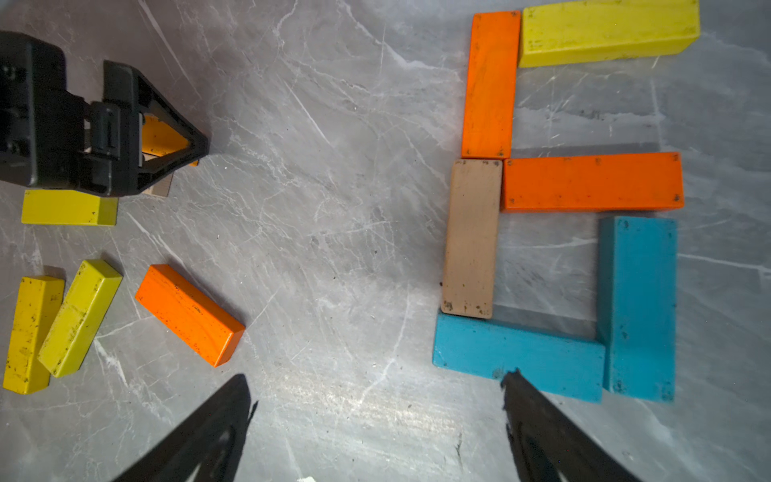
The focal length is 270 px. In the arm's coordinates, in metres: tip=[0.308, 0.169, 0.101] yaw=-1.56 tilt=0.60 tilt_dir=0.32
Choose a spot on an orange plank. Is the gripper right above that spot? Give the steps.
Orange plank: pixel (488, 117)
Where the gripper would land: (407, 331)
Offset right in the picture ≈ 0.053 m
Offset up in the picture ≈ 0.127 m
Picture right, in the arm's axes = (cos(yaw), sin(yaw)) = (cos(-1.56), sin(-1.56)) = (0.011, -1.000)
Picture up, in the arm's axes = (-sin(yaw), cos(yaw)) = (1.000, 0.011)
Move = offset right · picture right + offset up · picture up = 0.053 · (0.011, -1.000) + 0.127 · (1.000, 0.011) = (0.128, -0.052) m
Goal = tip + move = (0.308, 0.169) + (0.128, -0.052) = (0.436, 0.117) m
Distance to move = √(0.128² + (-0.052)²) = 0.138 m
Lined up (within 0.02 m)? 0.138 ≥ 0.02, so no
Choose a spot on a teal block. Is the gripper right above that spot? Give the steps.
Teal block: pixel (638, 242)
Where the gripper would land: (407, 331)
Offset right in the picture ≈ 0.129 m
Offset up in the picture ≈ 0.054 m
Picture right, in the arm's axes = (cos(yaw), sin(yaw)) = (cos(-1.56), sin(-1.56)) = (0.011, -1.000)
Picture up, in the arm's axes = (-sin(yaw), cos(yaw)) = (1.000, 0.011)
Move = offset right · picture right + offset up · picture up = 0.129 · (0.011, -1.000) + 0.054 · (1.000, 0.011) = (0.055, -0.128) m
Goal = tip + move = (0.308, 0.169) + (0.055, -0.128) = (0.363, 0.041) m
Distance to move = √(0.055² + (-0.128)²) = 0.139 m
Lined up (within 0.02 m)? 0.139 ≥ 0.02, so no
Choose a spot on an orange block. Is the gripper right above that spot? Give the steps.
Orange block: pixel (194, 317)
Where the gripper would land: (407, 331)
Offset right in the picture ≈ -0.158 m
Offset up in the picture ≈ 0.006 m
Picture right, in the arm's axes = (cos(yaw), sin(yaw)) = (cos(-1.56), sin(-1.56)) = (0.011, -1.000)
Picture up, in the arm's axes = (-sin(yaw), cos(yaw)) = (1.000, 0.011)
Move = offset right · picture right + offset up · picture up = -0.158 · (0.011, -1.000) + 0.006 · (1.000, 0.011) = (0.004, 0.158) m
Goal = tip + move = (0.308, 0.169) + (0.004, 0.158) = (0.312, 0.327) m
Distance to move = √(0.004² + 0.158²) = 0.158 m
Lined up (within 0.02 m)? 0.158 ≥ 0.02, so no
